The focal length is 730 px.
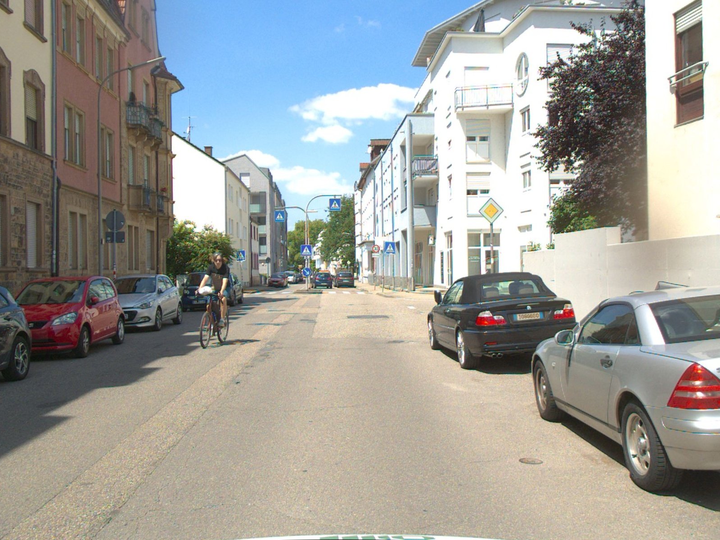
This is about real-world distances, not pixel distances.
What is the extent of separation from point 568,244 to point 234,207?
50841 millimetres

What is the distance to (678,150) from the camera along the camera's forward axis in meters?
15.0

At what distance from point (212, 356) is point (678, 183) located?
9.88m

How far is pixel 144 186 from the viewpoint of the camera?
33.6m

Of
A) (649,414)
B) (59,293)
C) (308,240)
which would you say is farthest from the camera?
(308,240)

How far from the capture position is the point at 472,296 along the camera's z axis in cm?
1127

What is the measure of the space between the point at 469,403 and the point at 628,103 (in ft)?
43.4

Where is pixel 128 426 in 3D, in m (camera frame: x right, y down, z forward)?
(-2.24, 1.45, 6.97)

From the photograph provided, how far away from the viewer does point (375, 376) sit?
1046 centimetres

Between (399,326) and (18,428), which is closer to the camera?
(18,428)

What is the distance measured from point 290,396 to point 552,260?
10196 mm

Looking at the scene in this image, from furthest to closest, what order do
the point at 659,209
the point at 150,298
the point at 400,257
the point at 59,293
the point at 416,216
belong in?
the point at 400,257
the point at 416,216
the point at 150,298
the point at 659,209
the point at 59,293

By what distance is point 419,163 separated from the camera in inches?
1753

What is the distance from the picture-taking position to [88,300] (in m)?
13.8

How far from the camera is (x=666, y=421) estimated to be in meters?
4.82

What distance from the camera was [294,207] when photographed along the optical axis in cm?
5598

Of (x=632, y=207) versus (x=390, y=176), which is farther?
(x=390, y=176)

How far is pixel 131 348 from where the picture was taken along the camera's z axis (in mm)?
14751

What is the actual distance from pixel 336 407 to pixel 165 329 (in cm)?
1256

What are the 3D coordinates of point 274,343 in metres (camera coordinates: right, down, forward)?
(-1.78, 1.45, 15.07)

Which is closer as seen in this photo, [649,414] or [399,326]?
[649,414]

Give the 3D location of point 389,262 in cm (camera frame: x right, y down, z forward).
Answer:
(237, -60, 5785)

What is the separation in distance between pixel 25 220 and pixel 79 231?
4.54 meters
